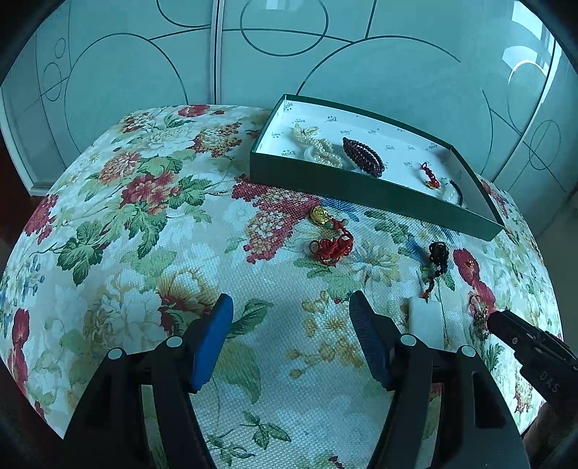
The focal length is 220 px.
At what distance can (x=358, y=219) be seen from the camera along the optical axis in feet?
0.66

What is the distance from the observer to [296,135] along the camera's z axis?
26.6 centimetres

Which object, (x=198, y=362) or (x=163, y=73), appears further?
(x=163, y=73)

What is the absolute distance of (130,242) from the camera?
0.15 metres

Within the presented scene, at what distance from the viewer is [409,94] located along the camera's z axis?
1.016 ft

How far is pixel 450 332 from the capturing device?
14.2 cm

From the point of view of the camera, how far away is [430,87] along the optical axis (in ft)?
0.93

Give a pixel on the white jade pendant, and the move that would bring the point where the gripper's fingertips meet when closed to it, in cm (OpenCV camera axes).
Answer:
[426, 320], offset (10.6, 2.8, 1.2)

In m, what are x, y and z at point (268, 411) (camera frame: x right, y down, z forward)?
(-0.013, 0.099, 0.101)

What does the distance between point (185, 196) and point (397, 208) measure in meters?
0.21

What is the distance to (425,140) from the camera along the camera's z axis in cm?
32.4

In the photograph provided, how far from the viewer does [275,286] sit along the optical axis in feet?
0.49

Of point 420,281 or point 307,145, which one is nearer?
point 420,281

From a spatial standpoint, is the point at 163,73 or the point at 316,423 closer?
the point at 316,423

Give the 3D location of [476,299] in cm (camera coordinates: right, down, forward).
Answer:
(19.0, 6.1, 16.3)

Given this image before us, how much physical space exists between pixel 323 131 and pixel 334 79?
0.432ft

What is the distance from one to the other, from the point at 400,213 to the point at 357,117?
21.0 centimetres

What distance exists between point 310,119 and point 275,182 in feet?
0.64
